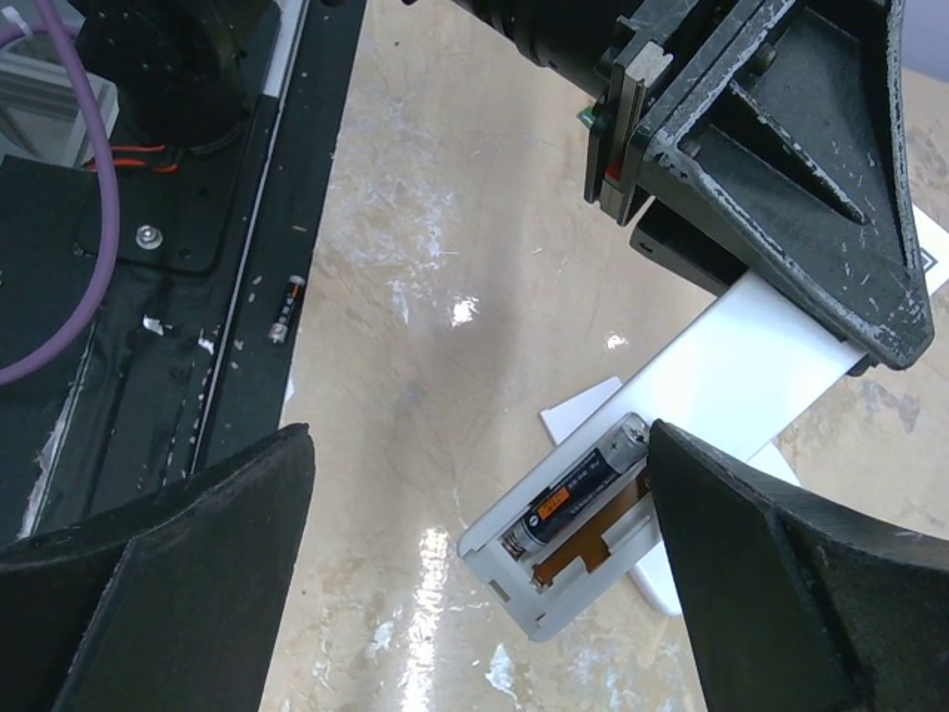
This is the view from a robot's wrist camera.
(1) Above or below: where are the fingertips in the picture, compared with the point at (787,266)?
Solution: below
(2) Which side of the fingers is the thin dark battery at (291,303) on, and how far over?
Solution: 11.5 cm left
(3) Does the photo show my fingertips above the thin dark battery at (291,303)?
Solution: no
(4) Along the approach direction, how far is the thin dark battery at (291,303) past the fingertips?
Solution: 16.9 cm
